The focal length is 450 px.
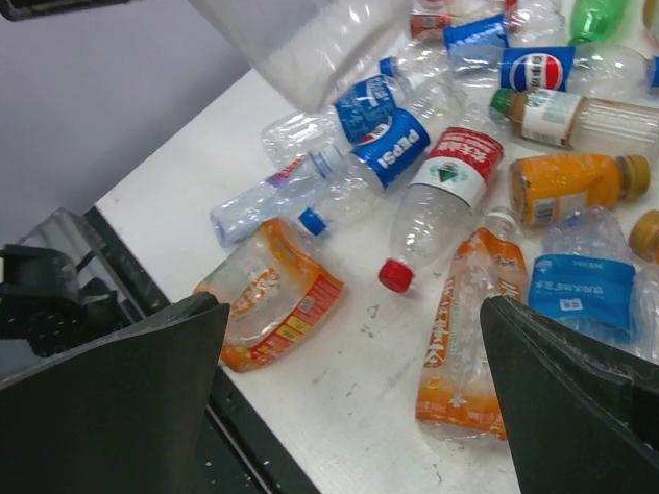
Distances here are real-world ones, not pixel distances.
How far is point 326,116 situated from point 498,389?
472 mm

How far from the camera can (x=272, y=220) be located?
476 millimetres

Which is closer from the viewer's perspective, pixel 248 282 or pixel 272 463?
pixel 272 463

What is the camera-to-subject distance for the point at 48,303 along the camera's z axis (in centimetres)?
43.6

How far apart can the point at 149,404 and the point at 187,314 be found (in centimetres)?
2.8

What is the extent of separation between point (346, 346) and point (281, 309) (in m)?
0.073

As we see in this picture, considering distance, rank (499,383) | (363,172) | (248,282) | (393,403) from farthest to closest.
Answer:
(363,172) → (248,282) → (393,403) → (499,383)

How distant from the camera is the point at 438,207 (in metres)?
0.428

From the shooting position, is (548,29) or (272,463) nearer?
(272,463)

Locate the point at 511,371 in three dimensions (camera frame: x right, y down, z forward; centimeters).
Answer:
(4.9, 3.4, 11.9)

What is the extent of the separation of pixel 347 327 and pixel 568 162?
259 mm

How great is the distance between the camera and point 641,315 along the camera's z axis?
1.047 ft

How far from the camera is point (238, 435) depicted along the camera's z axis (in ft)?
1.428

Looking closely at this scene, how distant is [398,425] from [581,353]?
322 millimetres

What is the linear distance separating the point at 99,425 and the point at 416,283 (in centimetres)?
38.8

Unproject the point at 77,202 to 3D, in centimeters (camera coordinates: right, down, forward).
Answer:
(-39.4, -7.0, 73.4)

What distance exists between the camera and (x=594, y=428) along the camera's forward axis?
0.076 metres

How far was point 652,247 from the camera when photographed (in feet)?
1.163

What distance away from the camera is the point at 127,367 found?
0.091 meters

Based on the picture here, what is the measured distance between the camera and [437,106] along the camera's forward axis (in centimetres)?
50.1

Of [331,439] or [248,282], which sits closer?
[331,439]

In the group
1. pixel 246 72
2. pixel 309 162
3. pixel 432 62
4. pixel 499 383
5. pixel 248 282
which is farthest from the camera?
pixel 246 72

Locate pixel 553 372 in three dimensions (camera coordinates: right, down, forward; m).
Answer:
(0.047, 0.027, 0.092)
